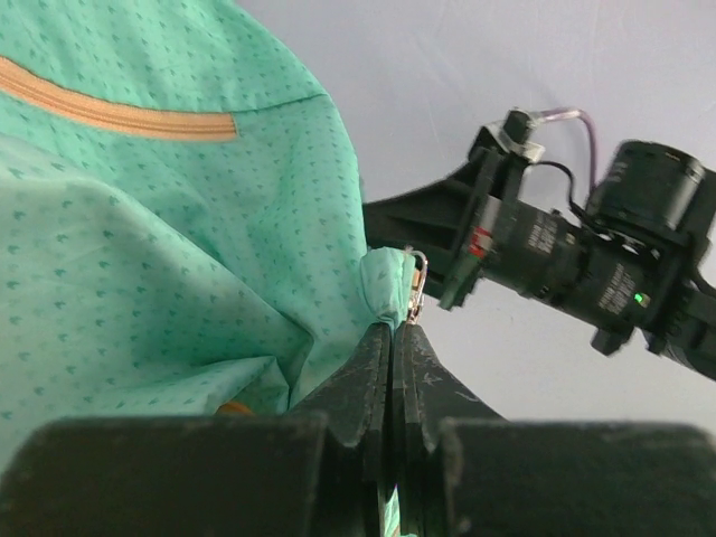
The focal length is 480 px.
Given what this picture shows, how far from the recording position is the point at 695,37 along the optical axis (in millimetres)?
384

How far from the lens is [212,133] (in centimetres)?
20.3

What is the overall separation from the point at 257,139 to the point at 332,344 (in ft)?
0.32

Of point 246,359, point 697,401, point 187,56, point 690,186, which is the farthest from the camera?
point 697,401

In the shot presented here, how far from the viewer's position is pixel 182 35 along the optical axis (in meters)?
0.20

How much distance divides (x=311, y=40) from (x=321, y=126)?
23.7cm

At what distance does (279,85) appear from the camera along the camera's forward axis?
20.4 cm

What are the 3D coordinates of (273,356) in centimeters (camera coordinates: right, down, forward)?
(-2.9, 3.0, 16.9)

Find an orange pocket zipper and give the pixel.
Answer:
(74, 106)

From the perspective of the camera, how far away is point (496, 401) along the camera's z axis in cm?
59.6

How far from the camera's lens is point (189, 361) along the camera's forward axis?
15.9cm

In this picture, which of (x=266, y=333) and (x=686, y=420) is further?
(x=686, y=420)

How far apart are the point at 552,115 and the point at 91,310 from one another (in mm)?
406

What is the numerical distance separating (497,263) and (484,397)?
355 mm

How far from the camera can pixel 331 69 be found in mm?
405

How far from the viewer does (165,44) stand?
0.19 metres

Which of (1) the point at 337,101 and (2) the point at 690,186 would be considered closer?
(2) the point at 690,186

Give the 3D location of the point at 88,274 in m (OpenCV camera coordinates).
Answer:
(-0.066, 0.002, 0.125)
